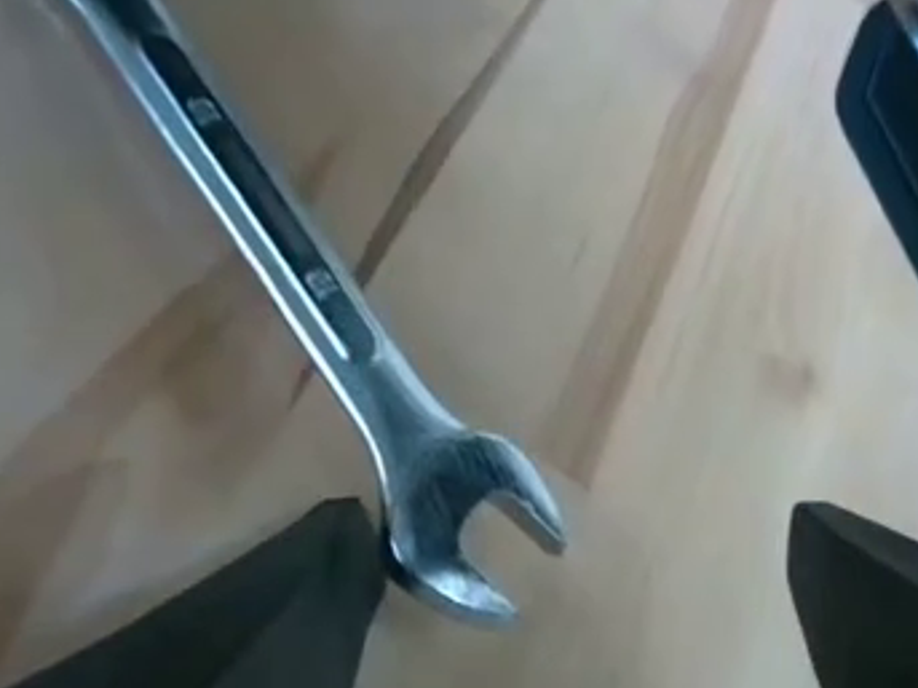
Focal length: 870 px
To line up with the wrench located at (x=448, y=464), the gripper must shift left.
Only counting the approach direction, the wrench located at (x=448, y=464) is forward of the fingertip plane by 6 millimetres.
